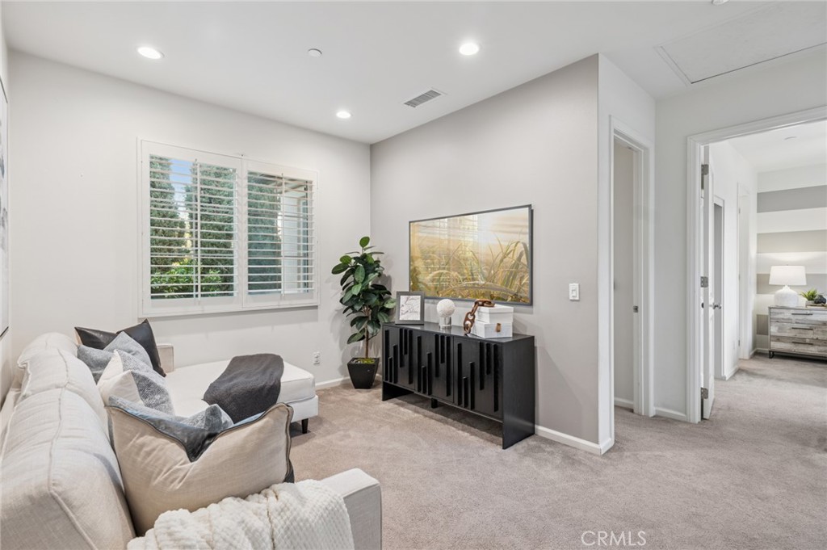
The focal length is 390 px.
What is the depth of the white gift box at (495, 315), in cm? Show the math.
Opposite edges: (476, 314), (513, 315)
Physical size ≈ 29.9 cm
Size in the image = sqrt((513 - 476)^2 + (315 - 314)^2) = 37 px
Distance = focal length * physical size / size in the image = 390 * 29.9 / 37 = 315.2 cm
